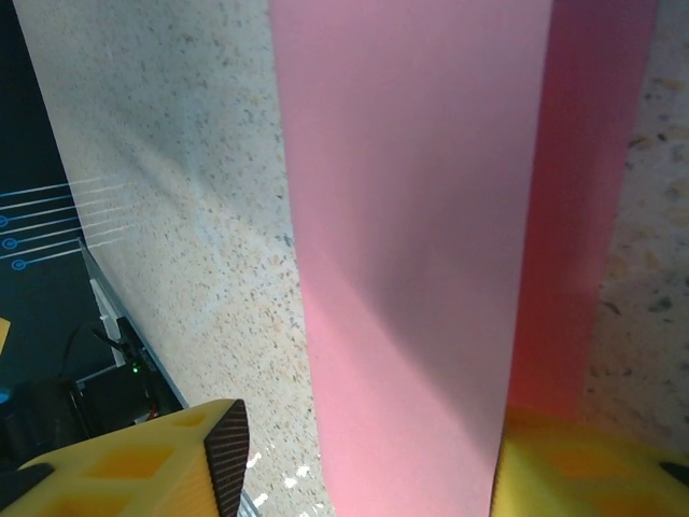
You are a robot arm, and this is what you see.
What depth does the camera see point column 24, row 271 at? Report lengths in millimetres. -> 640
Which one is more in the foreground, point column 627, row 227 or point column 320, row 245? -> point column 627, row 227
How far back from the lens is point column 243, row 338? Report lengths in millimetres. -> 222
